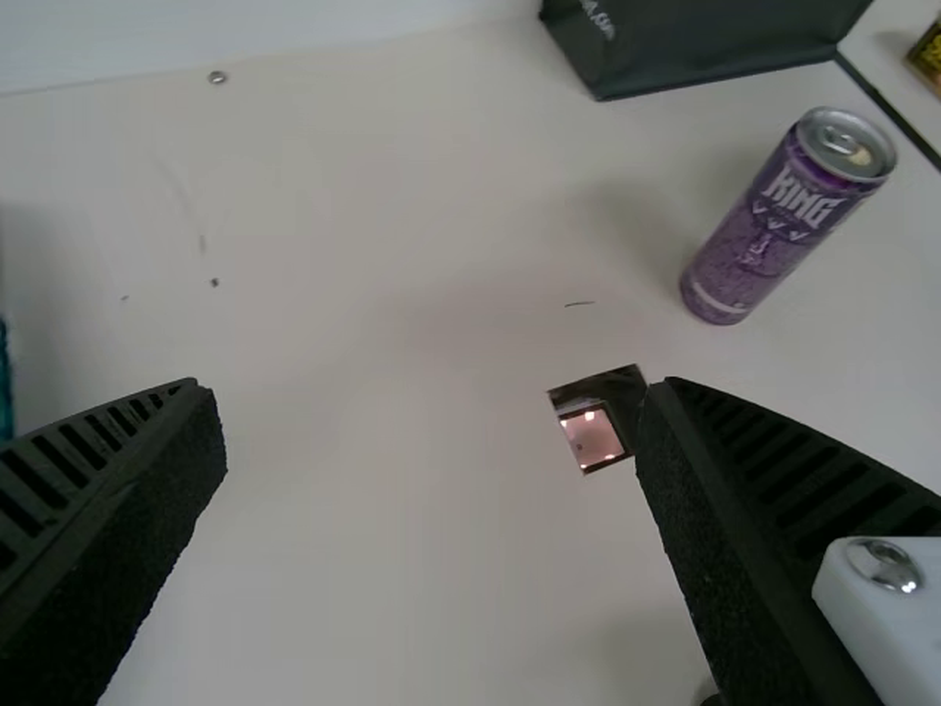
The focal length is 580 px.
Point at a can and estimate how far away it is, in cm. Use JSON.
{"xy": [787, 219], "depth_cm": 32.3}
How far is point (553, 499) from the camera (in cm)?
35.1
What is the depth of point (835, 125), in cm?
30.5
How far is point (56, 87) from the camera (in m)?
0.45
